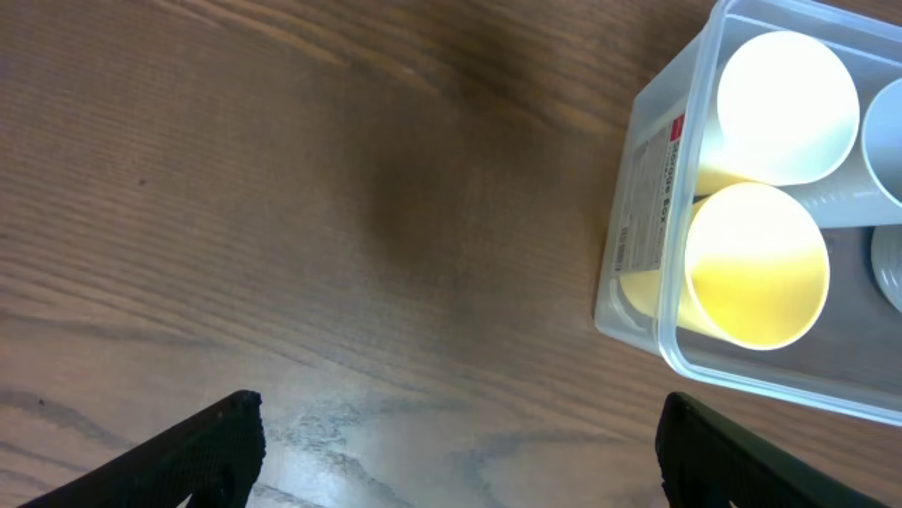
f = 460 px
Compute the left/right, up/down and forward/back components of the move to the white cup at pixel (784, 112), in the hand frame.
right 16.2 cm; up 3.7 cm; forward 16.1 cm
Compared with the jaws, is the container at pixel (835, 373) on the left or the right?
right
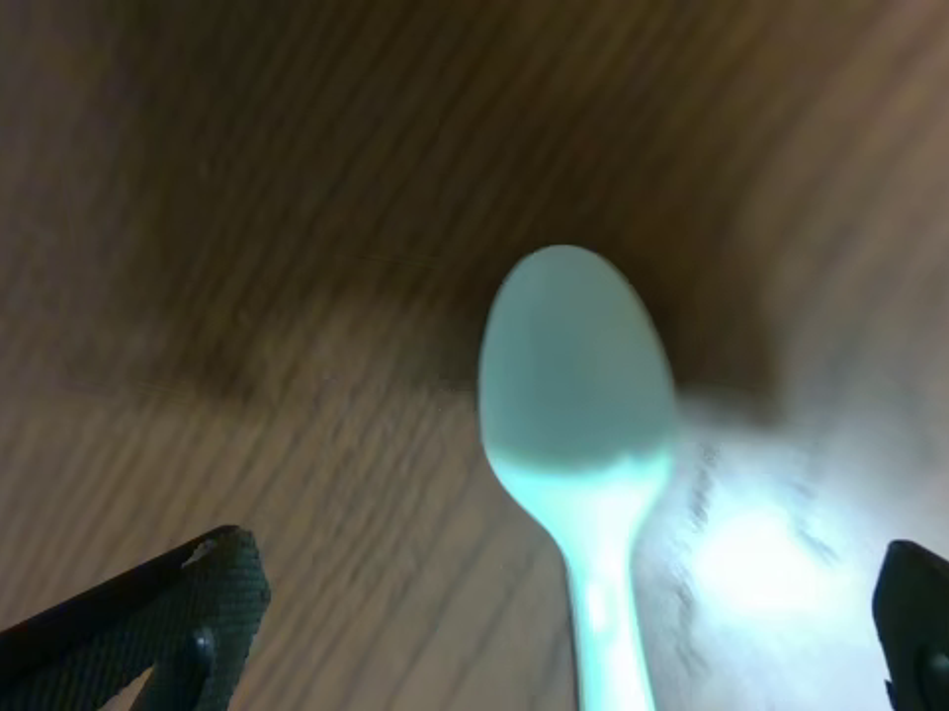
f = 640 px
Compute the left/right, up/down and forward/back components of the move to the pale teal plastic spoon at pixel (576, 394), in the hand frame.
right 0.3 cm; up 1.9 cm; forward 2.6 cm
